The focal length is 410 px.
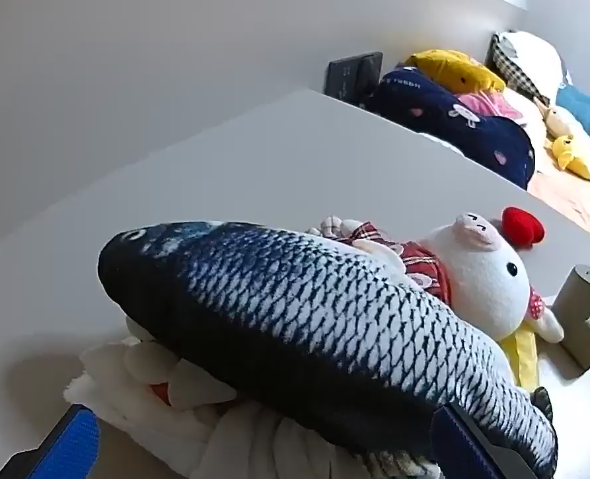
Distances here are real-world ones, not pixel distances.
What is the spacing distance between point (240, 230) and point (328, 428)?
0.291 feet

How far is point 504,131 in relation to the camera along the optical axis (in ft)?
1.948

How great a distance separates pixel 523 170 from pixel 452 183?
0.236 m

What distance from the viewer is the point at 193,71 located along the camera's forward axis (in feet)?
1.288

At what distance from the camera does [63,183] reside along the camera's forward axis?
0.324m

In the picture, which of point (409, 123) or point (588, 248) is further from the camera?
point (409, 123)

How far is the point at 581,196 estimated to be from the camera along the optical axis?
1.132 m

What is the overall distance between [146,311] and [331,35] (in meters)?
0.536

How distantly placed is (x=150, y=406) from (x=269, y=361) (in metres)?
0.075

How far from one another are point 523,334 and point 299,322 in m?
0.199

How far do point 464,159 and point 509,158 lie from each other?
0.139 metres

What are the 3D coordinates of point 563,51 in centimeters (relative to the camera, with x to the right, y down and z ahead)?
(183.2, -136.7, 213.5)

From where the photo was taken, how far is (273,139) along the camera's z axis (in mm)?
448

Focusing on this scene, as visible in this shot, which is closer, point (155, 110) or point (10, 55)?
point (10, 55)

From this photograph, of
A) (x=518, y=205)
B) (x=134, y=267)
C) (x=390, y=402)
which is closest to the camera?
(x=390, y=402)

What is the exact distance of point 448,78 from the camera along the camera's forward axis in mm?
746

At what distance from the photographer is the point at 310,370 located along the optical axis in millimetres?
133

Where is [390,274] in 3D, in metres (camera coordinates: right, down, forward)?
(0.040, 0.014, 0.170)

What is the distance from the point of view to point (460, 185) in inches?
17.02

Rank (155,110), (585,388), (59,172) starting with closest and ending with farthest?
(585,388), (59,172), (155,110)

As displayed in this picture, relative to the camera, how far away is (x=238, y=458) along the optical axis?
0.155 metres

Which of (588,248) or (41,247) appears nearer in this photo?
(41,247)

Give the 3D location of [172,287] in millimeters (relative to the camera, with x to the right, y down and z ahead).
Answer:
(-47, 18, 151)
